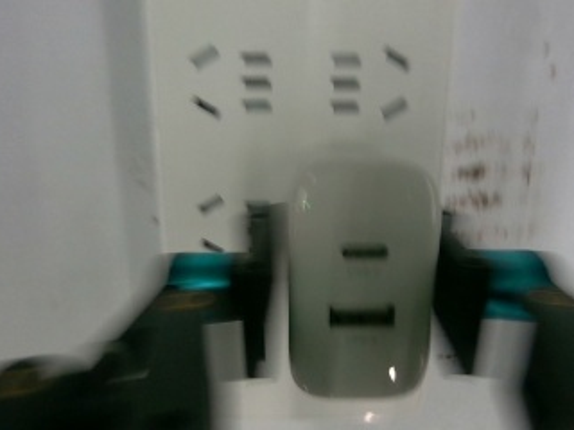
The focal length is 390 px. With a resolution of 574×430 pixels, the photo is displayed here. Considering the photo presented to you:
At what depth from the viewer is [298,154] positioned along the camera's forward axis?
114 mm

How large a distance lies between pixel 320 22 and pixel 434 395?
0.500ft

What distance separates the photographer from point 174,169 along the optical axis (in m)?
0.116

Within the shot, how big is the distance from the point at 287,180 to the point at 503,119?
0.084 m

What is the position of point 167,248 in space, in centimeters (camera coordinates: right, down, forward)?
(-3.6, 1.0, 12.1)

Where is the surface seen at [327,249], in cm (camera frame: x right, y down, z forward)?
(0.9, 0.8, 8.7)

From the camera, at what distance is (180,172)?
116 mm

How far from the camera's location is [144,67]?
0.136 m

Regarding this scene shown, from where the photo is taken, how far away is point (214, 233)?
12.0 centimetres

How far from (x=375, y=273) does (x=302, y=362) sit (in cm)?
2.7

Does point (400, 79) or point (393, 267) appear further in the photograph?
point (400, 79)

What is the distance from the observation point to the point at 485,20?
13.0 centimetres

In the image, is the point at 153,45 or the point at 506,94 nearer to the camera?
the point at 153,45

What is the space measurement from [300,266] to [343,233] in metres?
0.012

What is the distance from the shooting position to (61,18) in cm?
13.4

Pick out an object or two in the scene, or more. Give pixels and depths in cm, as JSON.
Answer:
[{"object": "white USB charger", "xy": [363, 278], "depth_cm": 8.7}, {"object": "strip", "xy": [207, 106], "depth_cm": 11.1}]

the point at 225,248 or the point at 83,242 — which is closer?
the point at 225,248

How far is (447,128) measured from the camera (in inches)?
5.43
